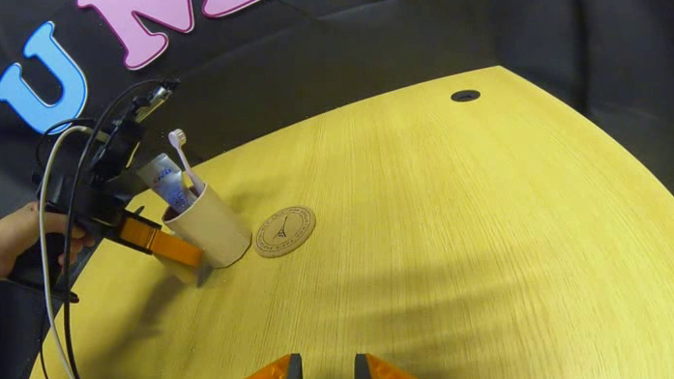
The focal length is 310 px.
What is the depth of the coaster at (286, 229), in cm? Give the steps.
Physical span ≈ 8.9 cm
Opposite edges: (257, 249), (312, 212)
Span in the image = √((312 − 257)² + (249 − 212)²) = 66 px
Depth = focal length × physical span ÷ span in the image = 310 × 8.9 ÷ 66 = 41.8 cm
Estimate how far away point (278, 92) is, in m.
0.60
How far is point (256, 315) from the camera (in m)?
0.30
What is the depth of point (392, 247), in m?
0.30
